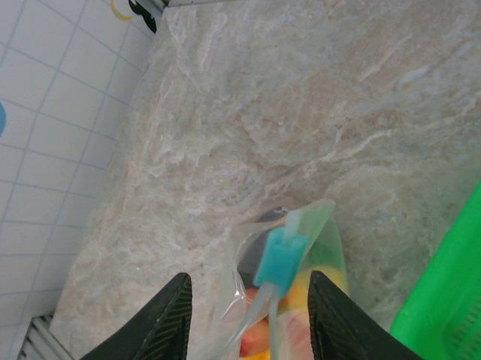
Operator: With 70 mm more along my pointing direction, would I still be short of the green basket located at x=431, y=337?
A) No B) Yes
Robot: B
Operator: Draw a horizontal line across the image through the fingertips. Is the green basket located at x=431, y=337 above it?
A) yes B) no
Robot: B
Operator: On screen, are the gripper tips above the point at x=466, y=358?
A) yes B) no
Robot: A
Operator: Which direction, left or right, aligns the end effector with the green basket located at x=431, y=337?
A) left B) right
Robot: B
